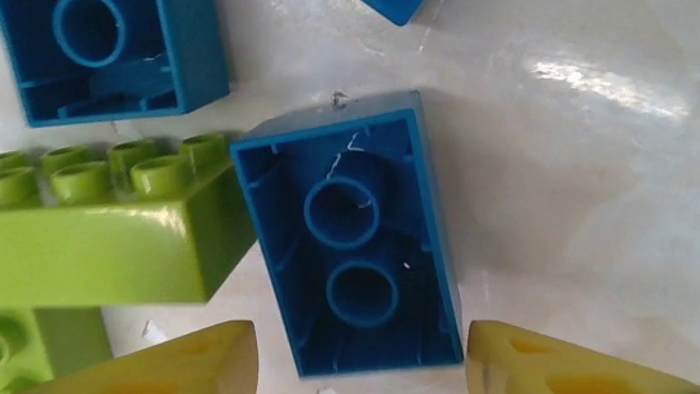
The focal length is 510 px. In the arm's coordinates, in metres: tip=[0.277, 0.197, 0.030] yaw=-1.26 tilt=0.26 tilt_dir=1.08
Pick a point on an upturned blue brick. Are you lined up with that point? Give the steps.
Upturned blue brick: at (353, 252)
Spot straight below the gripper: (365, 337)
Offset right in the picture ≈ -0.003 m
Offset up in the picture ≈ 0.017 m
Picture right, in the arm's axes = (cos(yaw), sin(yaw)) = (cos(-1.26), sin(-1.26)) = (0.306, -0.952)
Picture up, in the arm's axes = (-sin(yaw), cos(yaw)) = (0.952, 0.306)
Move = offset right * picture right + offset up * picture up = -0.003 * (0.306, -0.952) + 0.017 * (0.952, 0.306) = (0.015, 0.008) m
New position = tip + move = (0.277, 0.197) + (0.015, 0.008) = (0.292, 0.205) m
Length of the move = sqrt(0.015^2 + 0.008^2) = 0.017 m
Lined up (within 0.02 m)? 0.017 < 0.02, so yes
